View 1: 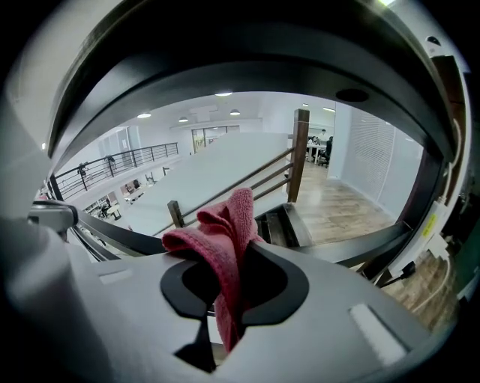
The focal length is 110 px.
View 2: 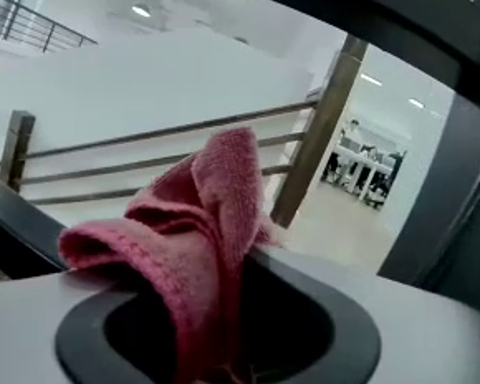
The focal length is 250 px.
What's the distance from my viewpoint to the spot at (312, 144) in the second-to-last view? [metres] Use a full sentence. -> Along the camera's viewing axis, the spot at (312, 144) in the second-to-last view is 3.88m out.
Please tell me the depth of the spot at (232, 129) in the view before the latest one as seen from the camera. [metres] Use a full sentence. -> The z-distance from the camera to the spot at (232, 129) in the view before the latest one is 6.26m.
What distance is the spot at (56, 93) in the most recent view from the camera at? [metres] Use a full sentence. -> By my estimate, the spot at (56, 93) in the most recent view is 1.38m from the camera.
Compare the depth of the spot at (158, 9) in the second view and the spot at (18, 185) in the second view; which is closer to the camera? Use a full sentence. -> Depth-wise, of the spot at (158, 9) in the second view and the spot at (18, 185) in the second view, the nearer is the spot at (18, 185) in the second view.
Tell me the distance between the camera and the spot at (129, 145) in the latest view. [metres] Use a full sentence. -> The camera is separated from the spot at (129, 145) in the latest view by 1.42m.
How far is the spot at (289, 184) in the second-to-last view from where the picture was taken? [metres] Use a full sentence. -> The depth of the spot at (289, 184) in the second-to-last view is 1.41m.
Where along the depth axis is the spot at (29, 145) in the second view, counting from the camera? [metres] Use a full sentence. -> Measured from the camera, the spot at (29, 145) in the second view is 1.48m away.
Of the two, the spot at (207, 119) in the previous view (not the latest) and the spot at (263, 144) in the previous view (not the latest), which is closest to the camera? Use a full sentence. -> Of the spot at (207, 119) in the previous view (not the latest) and the spot at (263, 144) in the previous view (not the latest), the lower depth value goes to the spot at (263, 144) in the previous view (not the latest).
